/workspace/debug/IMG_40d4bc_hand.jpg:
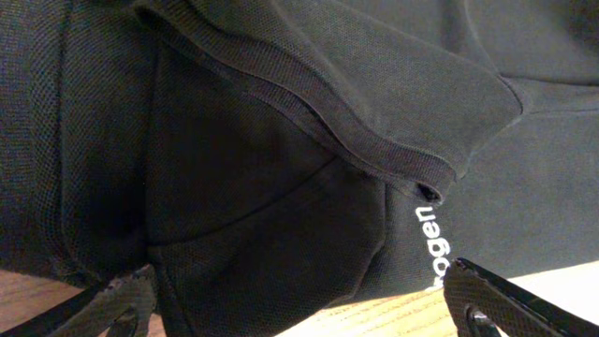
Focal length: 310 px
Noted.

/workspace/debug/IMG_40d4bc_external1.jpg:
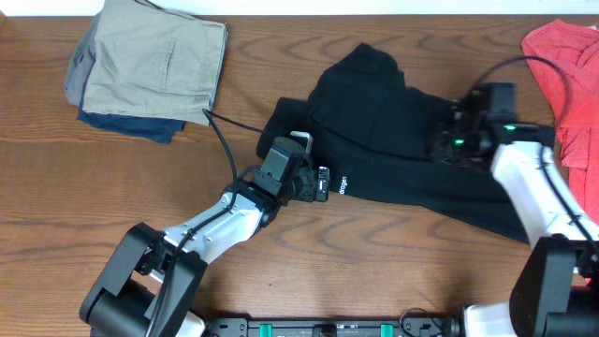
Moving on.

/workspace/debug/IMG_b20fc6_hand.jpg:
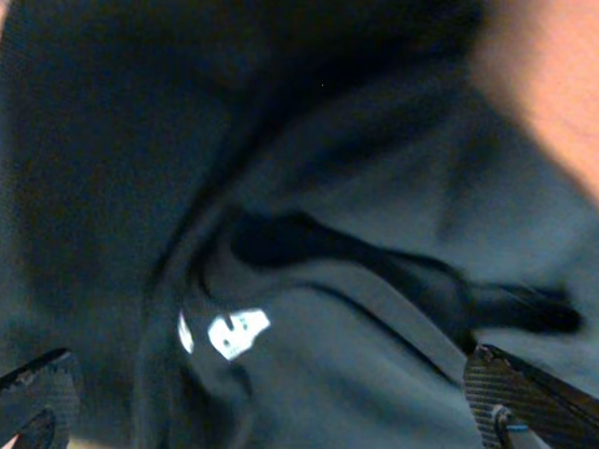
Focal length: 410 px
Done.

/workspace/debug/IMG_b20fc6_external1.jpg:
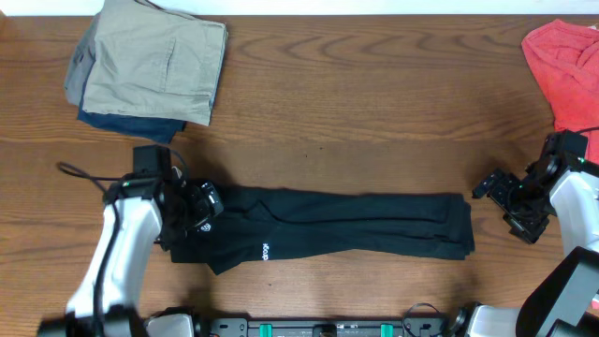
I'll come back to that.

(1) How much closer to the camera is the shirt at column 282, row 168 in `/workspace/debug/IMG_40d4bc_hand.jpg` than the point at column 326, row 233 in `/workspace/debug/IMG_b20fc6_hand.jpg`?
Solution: 0.9 inches
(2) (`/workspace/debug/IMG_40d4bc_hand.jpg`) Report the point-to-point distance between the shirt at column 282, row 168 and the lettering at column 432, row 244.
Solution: 3.2 inches
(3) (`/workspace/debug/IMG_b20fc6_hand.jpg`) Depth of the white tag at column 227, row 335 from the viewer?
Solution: 5.7 inches
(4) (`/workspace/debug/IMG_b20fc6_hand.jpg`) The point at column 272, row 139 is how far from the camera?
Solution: 4.8 inches
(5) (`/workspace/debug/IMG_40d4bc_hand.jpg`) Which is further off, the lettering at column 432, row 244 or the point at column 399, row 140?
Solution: the lettering at column 432, row 244
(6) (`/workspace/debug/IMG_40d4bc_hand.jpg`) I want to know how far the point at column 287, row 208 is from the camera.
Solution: 4.6 inches
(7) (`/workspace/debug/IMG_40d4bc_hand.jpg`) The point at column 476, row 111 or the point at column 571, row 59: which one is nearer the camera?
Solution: the point at column 476, row 111
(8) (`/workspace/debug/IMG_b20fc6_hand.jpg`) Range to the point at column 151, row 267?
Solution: 5.0 inches
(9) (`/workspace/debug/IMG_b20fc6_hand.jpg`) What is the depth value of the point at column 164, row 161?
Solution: 4.6 inches
